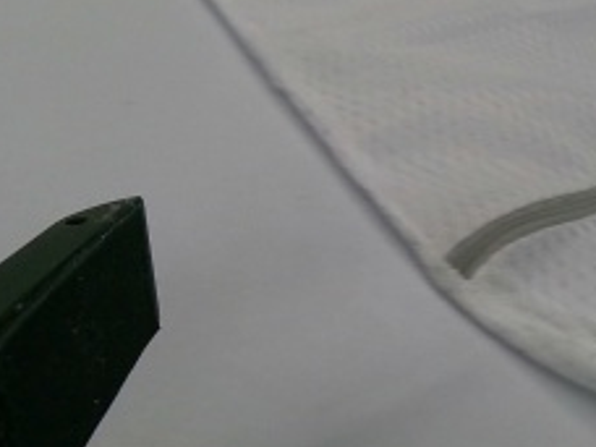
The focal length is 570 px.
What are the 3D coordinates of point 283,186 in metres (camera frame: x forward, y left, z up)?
(0.212, 0.005, 0.014)

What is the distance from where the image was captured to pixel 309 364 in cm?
16.6

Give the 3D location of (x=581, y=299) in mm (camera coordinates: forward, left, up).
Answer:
(179, -94, -25)

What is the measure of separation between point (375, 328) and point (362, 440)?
35mm

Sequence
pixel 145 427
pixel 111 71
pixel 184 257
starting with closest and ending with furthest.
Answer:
pixel 145 427
pixel 184 257
pixel 111 71

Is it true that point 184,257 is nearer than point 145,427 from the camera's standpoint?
No

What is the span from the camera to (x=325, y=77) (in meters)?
0.256

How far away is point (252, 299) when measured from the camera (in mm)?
180

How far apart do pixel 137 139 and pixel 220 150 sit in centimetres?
3.2

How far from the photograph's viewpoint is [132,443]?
15.1 centimetres

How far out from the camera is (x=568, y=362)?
0.164 meters

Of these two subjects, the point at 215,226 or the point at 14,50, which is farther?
the point at 14,50

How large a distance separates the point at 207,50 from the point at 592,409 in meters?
0.214

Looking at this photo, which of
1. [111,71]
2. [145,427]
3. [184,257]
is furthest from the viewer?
[111,71]

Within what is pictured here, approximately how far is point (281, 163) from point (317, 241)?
0.041 m

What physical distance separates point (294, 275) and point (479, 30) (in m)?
0.190

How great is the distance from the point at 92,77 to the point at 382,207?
13.7 cm

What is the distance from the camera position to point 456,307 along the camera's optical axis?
0.179 m

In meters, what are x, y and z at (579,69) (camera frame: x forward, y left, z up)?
(0.274, -0.145, 0.080)

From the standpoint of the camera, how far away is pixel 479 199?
20.8 centimetres

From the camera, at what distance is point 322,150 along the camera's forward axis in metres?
0.226

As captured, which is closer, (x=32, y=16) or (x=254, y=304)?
(x=254, y=304)

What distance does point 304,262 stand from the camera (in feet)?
0.624
